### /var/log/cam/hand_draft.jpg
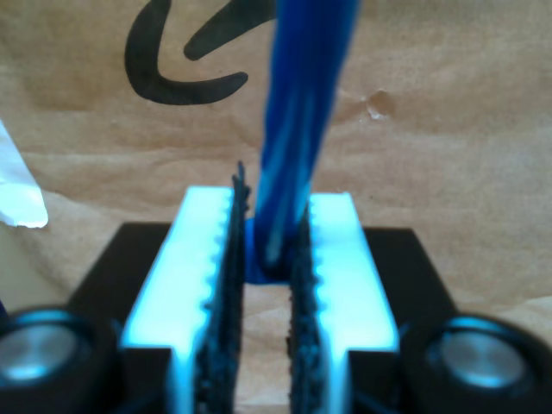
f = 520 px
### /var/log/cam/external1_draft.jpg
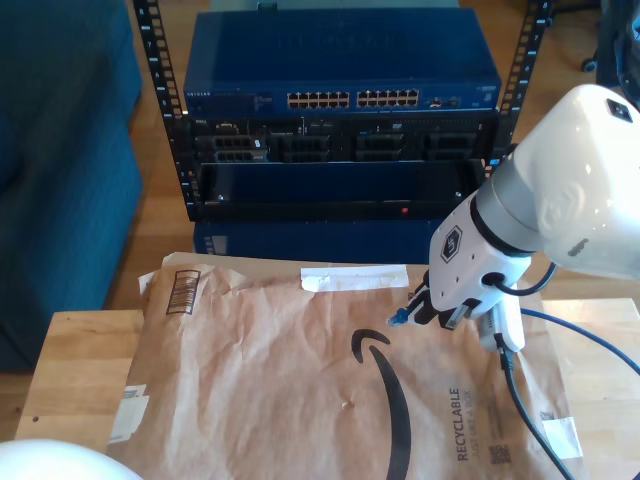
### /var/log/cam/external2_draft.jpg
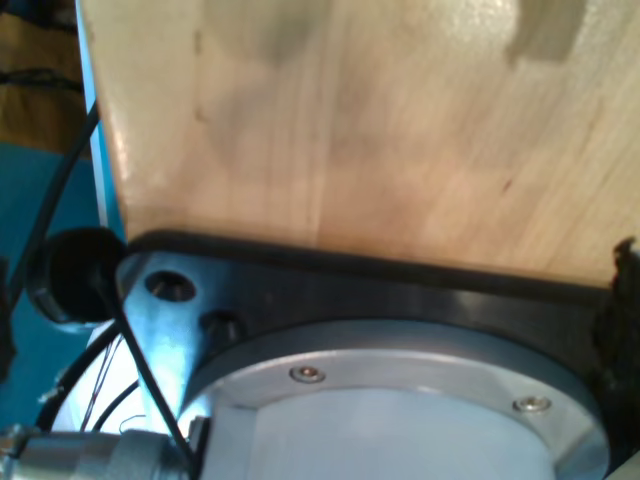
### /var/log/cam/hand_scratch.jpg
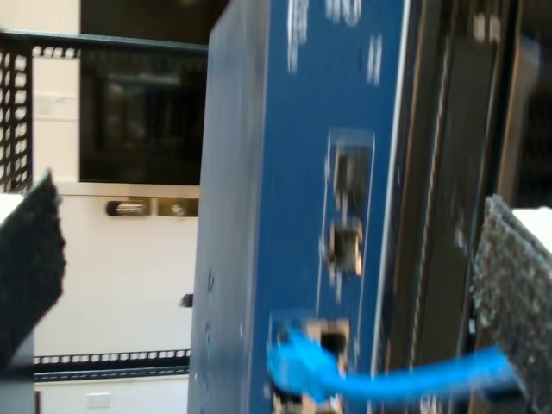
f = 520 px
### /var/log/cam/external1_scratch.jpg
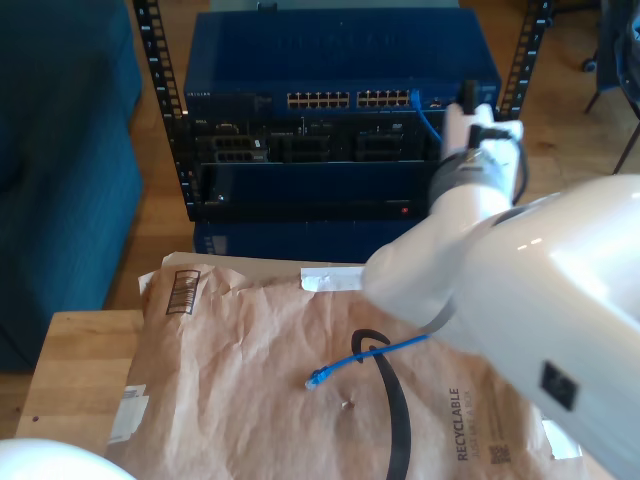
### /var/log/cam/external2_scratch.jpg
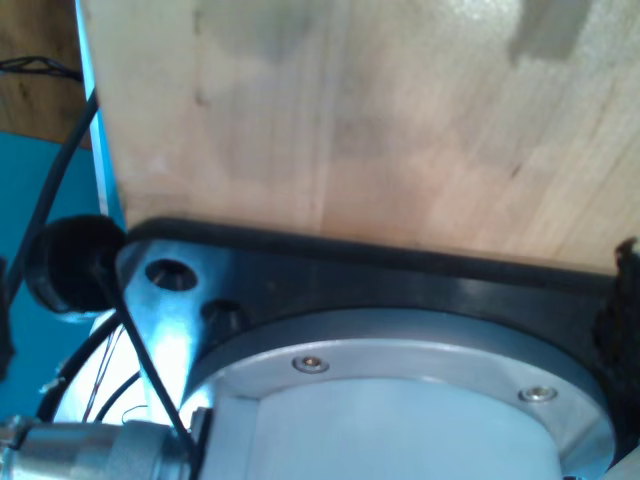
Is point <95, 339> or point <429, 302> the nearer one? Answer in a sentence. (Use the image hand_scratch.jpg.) In the depth comparison of point <95, 339> and point <429, 302>, the closer one is point <429, 302>.
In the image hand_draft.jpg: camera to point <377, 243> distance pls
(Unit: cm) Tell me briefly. The photo places point <377, 243> at a depth of 9.0 centimetres.
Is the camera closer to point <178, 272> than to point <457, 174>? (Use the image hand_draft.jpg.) yes
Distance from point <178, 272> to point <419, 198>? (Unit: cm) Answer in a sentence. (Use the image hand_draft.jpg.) A string stretched from point <419, 198> to point <178, 272> would measure 21.9 centimetres.
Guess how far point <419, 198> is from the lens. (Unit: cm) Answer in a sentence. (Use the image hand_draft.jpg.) Seen from the camera, point <419, 198> lies at a depth of 27.9 centimetres.
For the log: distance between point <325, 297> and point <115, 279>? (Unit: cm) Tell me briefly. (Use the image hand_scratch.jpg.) The distance of point <325, 297> from point <115, 279> is about 166.7 centimetres.
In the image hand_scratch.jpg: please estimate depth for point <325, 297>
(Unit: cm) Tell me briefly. The depth at point <325, 297> is 17.5 centimetres.
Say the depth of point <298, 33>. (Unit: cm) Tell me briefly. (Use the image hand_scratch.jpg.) Looking through the camera, point <298, 33> is about 16.0 centimetres away.
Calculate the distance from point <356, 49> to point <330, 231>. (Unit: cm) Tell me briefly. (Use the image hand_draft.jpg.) The distance separating point <356, 49> and point <330, 231> is roughly 15.5 centimetres.
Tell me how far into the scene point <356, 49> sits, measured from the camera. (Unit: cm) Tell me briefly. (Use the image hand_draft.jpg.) The camera is separated from point <356, 49> by 22.8 centimetres.
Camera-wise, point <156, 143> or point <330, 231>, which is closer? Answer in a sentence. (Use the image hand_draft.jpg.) In the comparison between point <156, 143> and point <330, 231>, the closer to the camera is point <330, 231>.
